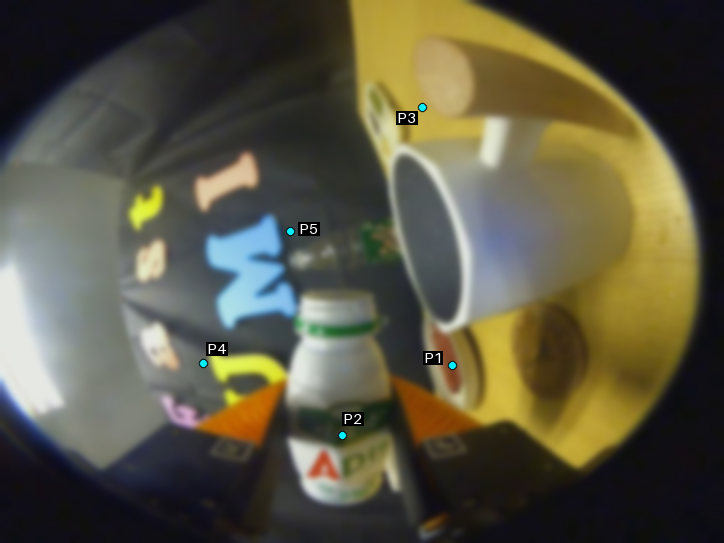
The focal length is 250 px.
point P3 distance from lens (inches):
8.7
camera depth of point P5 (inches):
30.8
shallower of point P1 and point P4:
point P1
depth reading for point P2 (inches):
3.6
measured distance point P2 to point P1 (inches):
9.8
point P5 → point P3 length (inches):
25.3
